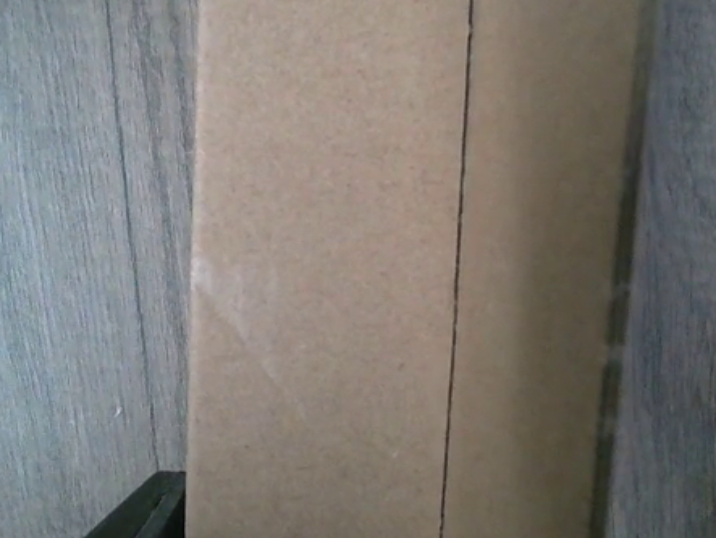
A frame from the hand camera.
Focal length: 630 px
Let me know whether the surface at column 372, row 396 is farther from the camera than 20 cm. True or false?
False

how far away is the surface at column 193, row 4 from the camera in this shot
~19.2 cm

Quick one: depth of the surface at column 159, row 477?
~8.6 cm

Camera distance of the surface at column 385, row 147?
~7.0 cm

